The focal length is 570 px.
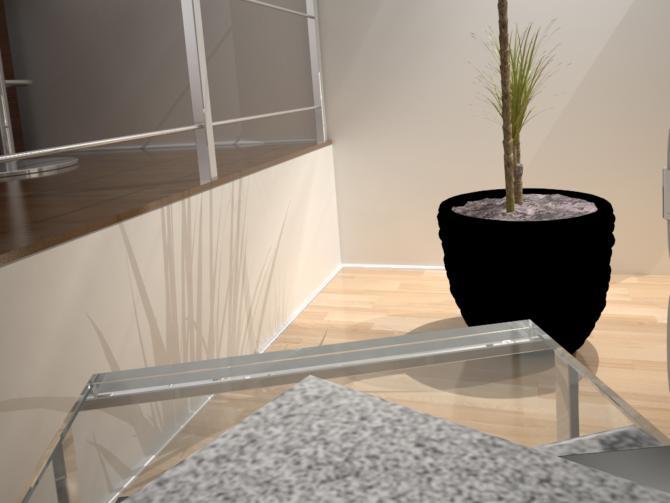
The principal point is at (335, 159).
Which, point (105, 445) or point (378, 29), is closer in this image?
point (105, 445)

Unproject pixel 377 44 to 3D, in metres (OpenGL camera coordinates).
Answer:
(0.14, 0.38, -1.88)

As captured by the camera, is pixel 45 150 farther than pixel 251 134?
No

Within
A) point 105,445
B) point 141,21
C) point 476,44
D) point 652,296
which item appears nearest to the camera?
point 105,445

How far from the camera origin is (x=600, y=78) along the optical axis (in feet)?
5.55

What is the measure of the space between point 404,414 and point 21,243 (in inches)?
28.1

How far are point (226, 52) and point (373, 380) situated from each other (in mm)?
1750

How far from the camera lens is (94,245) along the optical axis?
88 centimetres

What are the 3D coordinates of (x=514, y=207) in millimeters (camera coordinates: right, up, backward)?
(413, -111, -1317)

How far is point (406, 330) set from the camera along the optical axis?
1.47 meters

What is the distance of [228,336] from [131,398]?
84 centimetres

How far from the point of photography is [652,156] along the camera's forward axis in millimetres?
1677

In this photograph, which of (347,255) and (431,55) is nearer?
(431,55)

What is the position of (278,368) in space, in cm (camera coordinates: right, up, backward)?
(-5, -17, -48)

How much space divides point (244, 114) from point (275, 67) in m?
0.21

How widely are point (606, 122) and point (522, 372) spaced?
145 cm

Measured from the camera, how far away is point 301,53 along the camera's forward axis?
1967 mm

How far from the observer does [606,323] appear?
4.67 ft

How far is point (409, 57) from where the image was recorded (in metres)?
1.85

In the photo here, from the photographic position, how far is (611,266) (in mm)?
1755

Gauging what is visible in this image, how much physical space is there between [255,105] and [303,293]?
2.35 feet

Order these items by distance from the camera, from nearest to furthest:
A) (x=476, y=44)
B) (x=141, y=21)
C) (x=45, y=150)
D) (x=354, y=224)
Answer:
(x=45, y=150) < (x=476, y=44) < (x=354, y=224) < (x=141, y=21)

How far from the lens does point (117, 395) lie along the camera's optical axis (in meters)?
0.45
